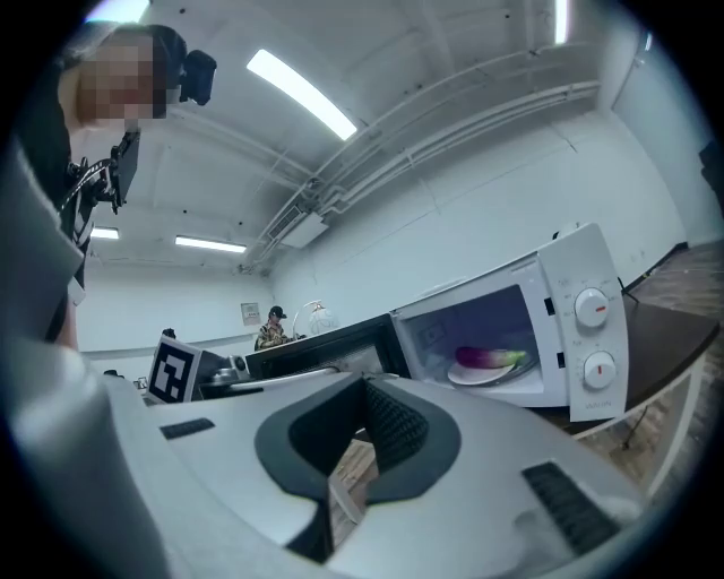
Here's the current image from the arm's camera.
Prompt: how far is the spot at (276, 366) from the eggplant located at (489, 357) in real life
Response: 1.4ft.

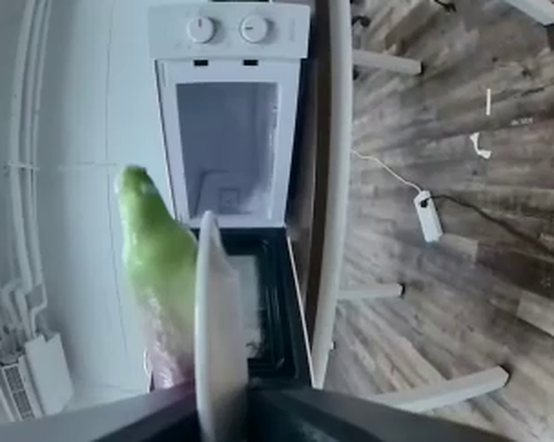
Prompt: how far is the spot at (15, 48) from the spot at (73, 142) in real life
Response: 3.8ft.

